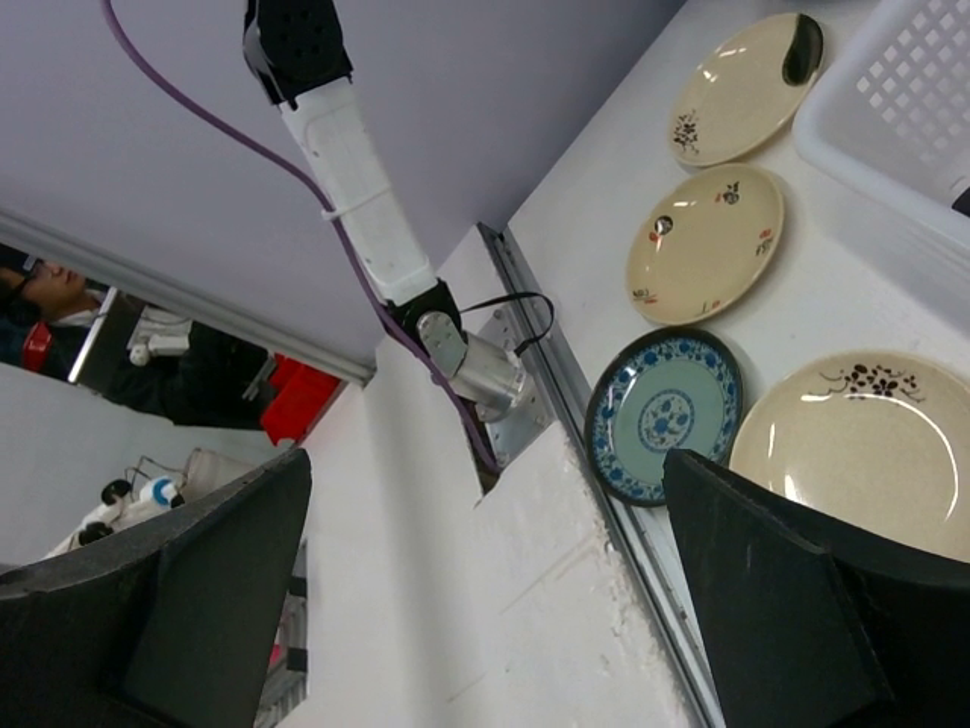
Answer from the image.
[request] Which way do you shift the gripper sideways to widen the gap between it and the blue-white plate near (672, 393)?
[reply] left
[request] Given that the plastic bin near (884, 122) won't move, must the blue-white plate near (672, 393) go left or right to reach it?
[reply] right
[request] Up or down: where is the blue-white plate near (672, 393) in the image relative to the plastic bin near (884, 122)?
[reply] down
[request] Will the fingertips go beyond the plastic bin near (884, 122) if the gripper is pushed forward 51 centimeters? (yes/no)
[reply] yes
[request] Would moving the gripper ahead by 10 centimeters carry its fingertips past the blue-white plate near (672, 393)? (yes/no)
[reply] no
